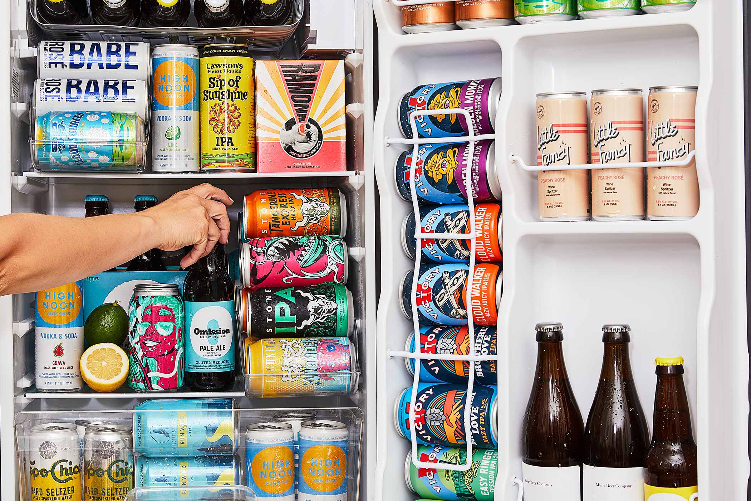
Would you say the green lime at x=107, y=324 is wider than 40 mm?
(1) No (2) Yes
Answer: 2
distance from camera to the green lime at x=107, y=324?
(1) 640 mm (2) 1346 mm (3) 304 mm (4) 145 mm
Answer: 2
